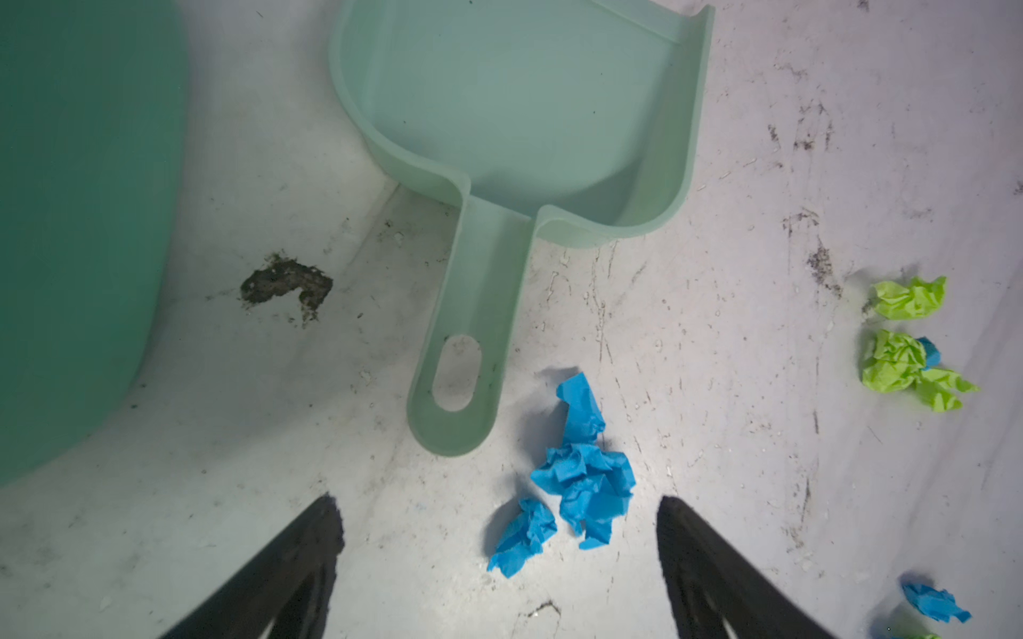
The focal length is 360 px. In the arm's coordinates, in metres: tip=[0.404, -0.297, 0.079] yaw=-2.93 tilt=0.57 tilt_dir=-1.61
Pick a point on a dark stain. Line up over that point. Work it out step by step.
Dark stain: pixel (289, 288)
Going straight down, the gripper lands at: (477, 456)
Error right in the image ~ -0.074 m
Error up in the image ~ 0.065 m
Image right, in the arm's axes = (cos(yaw), sin(yaw)) = (cos(-2.93), sin(-2.93)) = (-0.978, -0.210)
Image up, in the arm's axes = (-sin(yaw), cos(yaw)) = (0.210, -0.978)
Move = error right * image right + error up * image up = -0.074 * (-0.978, -0.210) + 0.065 * (0.210, -0.978) = (0.086, -0.048) m
New position = tip + move = (0.404, -0.297) + (0.086, -0.048) = (0.490, -0.345) m
Length of the move = sqrt(0.086**2 + (-0.048)**2) = 0.098 m
Lined up already (within 0.02 m)? 0.098 >= 0.02, so no
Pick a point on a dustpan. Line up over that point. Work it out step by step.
Dustpan: pixel (526, 110)
Going straight down, the gripper lands at: (477, 456)
Error right in the image ~ 0.021 m
Error up in the image ~ 0.141 m
Image right, in the arm's axes = (cos(yaw), sin(yaw)) = (cos(-2.93), sin(-2.93)) = (-0.978, -0.210)
Image up, in the arm's axes = (-sin(yaw), cos(yaw)) = (0.210, -0.978)
Move = error right * image right + error up * image up = 0.021 * (-0.978, -0.210) + 0.141 * (0.210, -0.978) = (0.009, -0.142) m
New position = tip + move = (0.404, -0.297) + (0.009, -0.142) = (0.413, -0.439) m
Length of the move = sqrt(0.009**2 + (-0.142)**2) = 0.142 m
Lined up already (within 0.02 m)? 0.142 >= 0.02, so no
